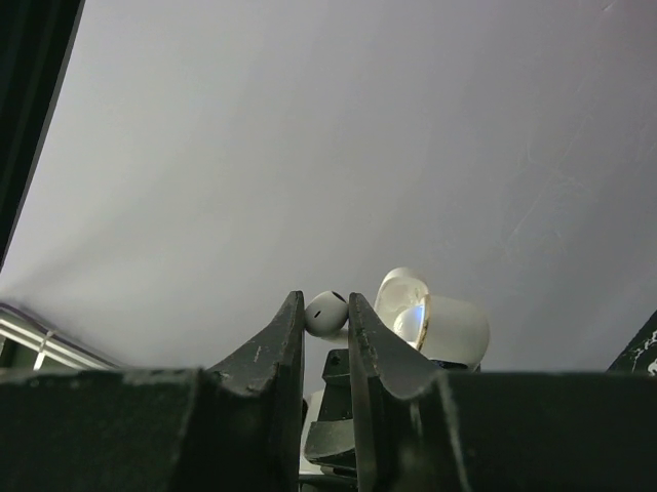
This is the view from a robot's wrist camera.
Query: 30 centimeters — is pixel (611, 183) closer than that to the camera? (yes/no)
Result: no
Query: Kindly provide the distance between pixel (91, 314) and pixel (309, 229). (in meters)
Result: 0.420 meters
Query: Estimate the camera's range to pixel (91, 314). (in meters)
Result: 0.698 meters
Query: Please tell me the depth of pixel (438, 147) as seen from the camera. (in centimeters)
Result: 57.2 centimeters
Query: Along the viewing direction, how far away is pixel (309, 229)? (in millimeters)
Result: 621 millimeters
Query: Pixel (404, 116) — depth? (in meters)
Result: 0.565 meters
